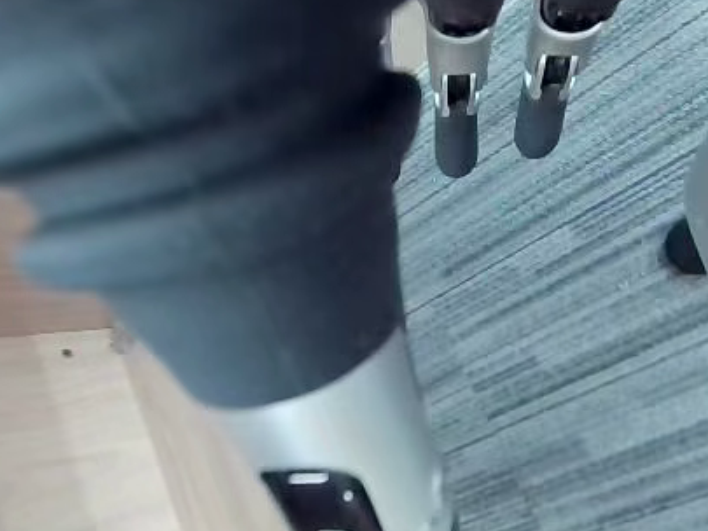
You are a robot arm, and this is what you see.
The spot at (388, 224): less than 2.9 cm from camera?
no

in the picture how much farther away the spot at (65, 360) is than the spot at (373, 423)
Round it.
Approximately 66 cm.

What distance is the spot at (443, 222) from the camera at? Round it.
64 cm or so.

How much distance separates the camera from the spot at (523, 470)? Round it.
58 cm.

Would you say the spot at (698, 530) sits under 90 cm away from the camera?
yes

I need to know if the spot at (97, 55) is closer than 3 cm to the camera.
no

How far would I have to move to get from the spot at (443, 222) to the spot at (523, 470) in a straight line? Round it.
I'd say 31 cm.

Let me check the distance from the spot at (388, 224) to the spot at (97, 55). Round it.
About 3 cm, straight-line.

